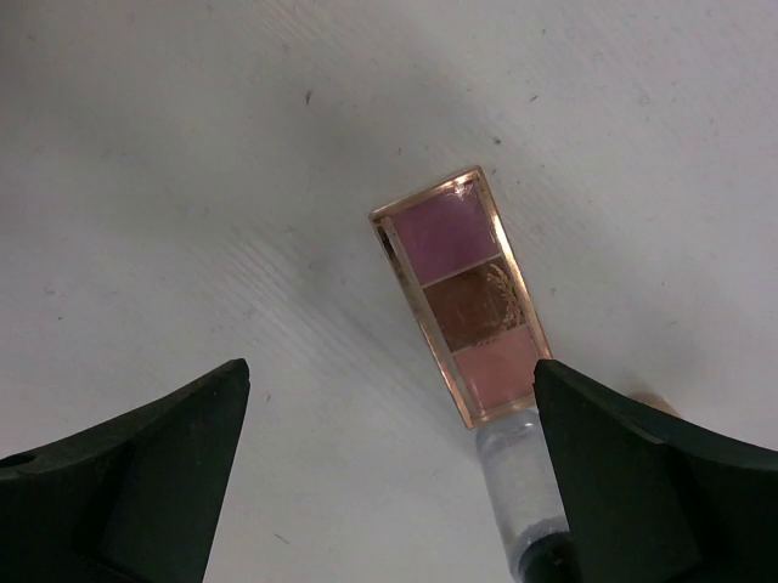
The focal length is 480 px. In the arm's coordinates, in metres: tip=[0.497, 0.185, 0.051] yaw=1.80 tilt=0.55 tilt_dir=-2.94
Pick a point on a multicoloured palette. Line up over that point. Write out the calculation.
Multicoloured palette: pixel (441, 236)
Where the gripper would land: (387, 311)
Gap right in the image ≈ 0.022 m
Gap up in the image ≈ 0.033 m
Image right, in the arm's axes = (cos(yaw), sin(yaw)) = (cos(1.80), sin(1.80)) = (-0.227, 0.974)
Image up, in the arm's axes = (-sin(yaw), cos(yaw)) = (-0.974, -0.227)
Move = gap right · image right + gap up · image up = 0.022 · (-0.227, 0.974) + 0.033 · (-0.974, -0.227) = (-0.037, 0.014) m
Goal = tip + move = (0.497, 0.185) + (-0.037, 0.014) = (0.460, 0.199) m
Length of the move = √((-0.037)² + 0.014²) = 0.040 m
Lined up before moving (within 0.02 m)? 0.040 ≥ 0.02, so no
